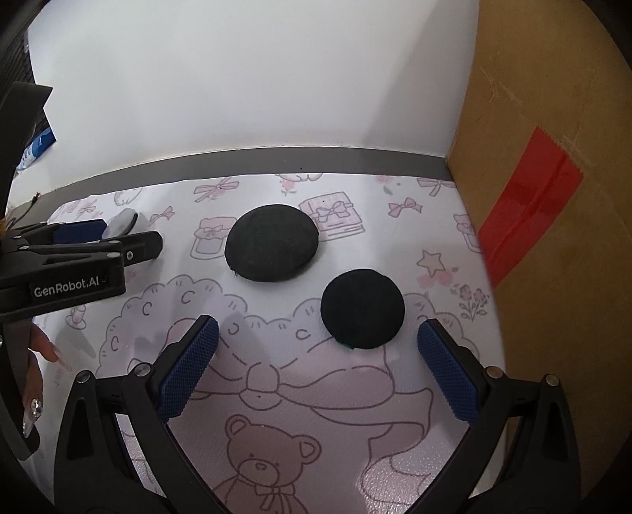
[request] Who is nearer to the camera, the small black round puff at (362, 308) or the white wall at (257, 79)?
[reply] In the comparison between the small black round puff at (362, 308) and the white wall at (257, 79), the closer to the camera is the small black round puff.
[request] how far is it the white wall at (257, 79) to the small black round puff at (362, 308)
[reply] As the crow flies, the white wall at (257, 79) to the small black round puff at (362, 308) is 195 millimeters.
[request] The large black round puff at (271, 242): more than 96 millimeters from the lens or not?
[reply] Yep.
[request] What's the range from the camera to the point at (392, 354)?
[reply] Along the camera's viewing axis, the point at (392, 354) is 107 millimeters out.
[request] Which is farther away in this picture, the point at (119, 284) or the point at (383, 91)?
[reply] Measured from the camera, the farther of the point at (119, 284) and the point at (383, 91) is the point at (383, 91).
[request] Does the point at (192, 373) lie farther from the camera than the point at (321, 205)?
[reply] Nope.
[request] which of the point at (120, 189) and the point at (193, 366) does the camera see from farther away
[reply] In terms of distance to the camera, between the point at (120, 189) and the point at (193, 366) the larger belongs to the point at (120, 189).
[request] how far apart the large black round puff at (271, 242) and the point at (119, 284)
[reply] The Euclidean distance from the large black round puff at (271, 242) to the point at (119, 284) measures 83 millimeters.
